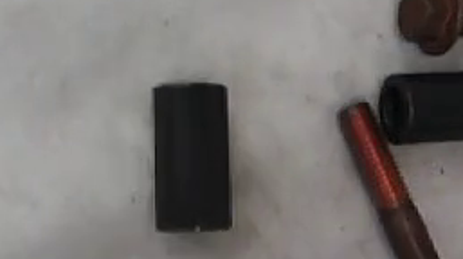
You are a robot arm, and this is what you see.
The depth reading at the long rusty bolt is 0.221m.
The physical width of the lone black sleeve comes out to 0.017m.
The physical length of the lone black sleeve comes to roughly 0.034m.
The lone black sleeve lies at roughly 0.202m from the camera.
